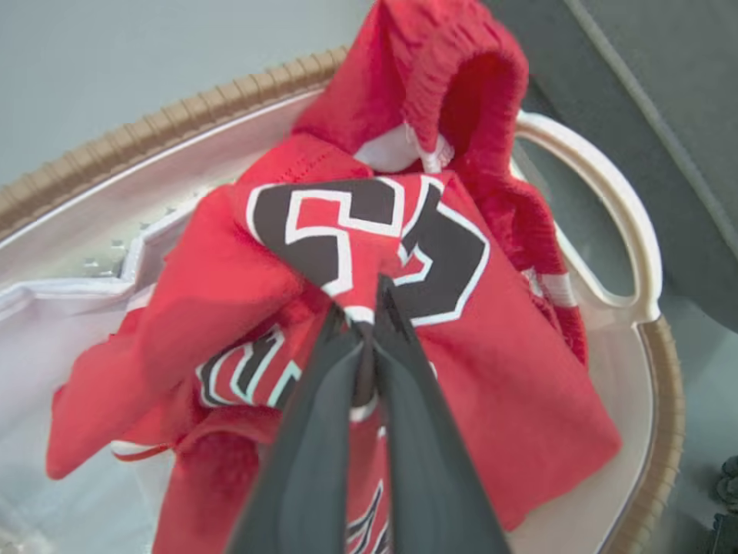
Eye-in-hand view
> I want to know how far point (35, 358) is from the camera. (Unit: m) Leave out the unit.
0.158
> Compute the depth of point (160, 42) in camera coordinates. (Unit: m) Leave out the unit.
0.290
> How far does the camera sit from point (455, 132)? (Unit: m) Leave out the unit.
0.158
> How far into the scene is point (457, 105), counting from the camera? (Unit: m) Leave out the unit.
0.150
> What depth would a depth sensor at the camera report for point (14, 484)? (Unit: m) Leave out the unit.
0.154
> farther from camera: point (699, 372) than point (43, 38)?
yes
